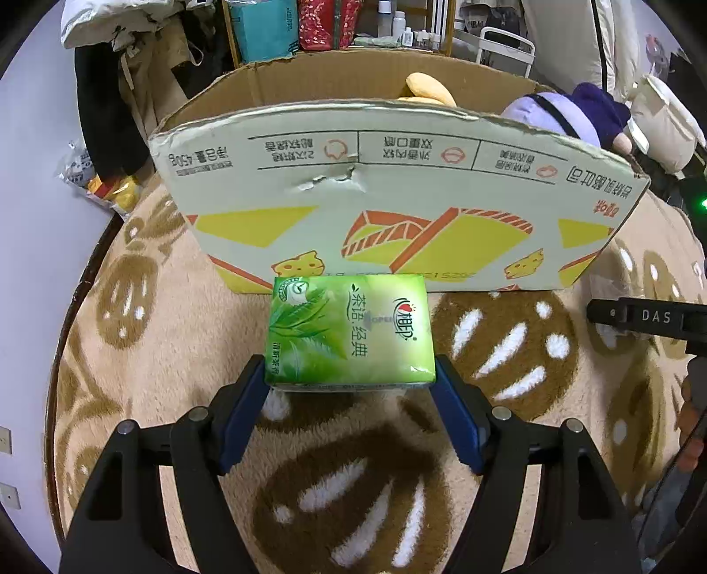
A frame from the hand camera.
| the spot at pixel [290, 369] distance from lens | 10.7 cm |
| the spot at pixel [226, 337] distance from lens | 15.3 cm |
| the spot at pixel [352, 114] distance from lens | 6.8 cm |
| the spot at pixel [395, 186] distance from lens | 9.2 cm |
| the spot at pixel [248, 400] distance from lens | 8.7 cm |
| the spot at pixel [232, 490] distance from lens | 10.7 cm |
